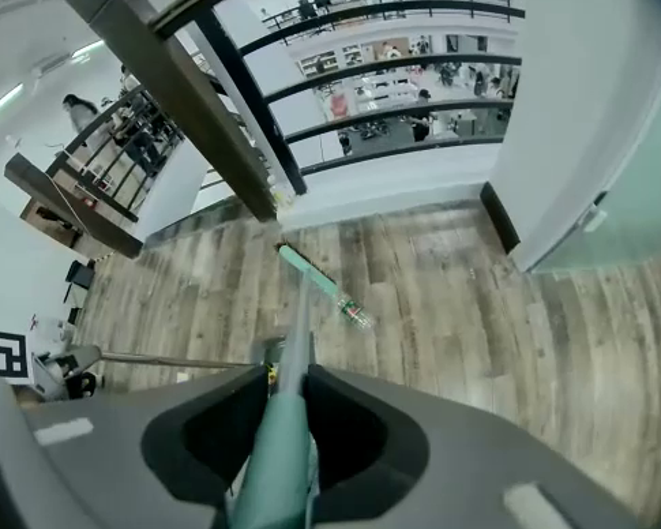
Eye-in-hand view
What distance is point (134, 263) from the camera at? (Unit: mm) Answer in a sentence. The depth of point (134, 263) is 1369mm.
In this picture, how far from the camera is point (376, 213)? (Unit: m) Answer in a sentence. Looking through the camera, point (376, 213) is about 1.022m away.
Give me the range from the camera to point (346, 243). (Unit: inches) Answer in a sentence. From where the picture was taken, point (346, 243) is about 38.7in away.
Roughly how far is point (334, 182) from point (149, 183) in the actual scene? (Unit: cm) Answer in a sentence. The distance of point (334, 182) from point (149, 183) is about 250.6cm.
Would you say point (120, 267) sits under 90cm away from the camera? no
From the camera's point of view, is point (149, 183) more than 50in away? yes
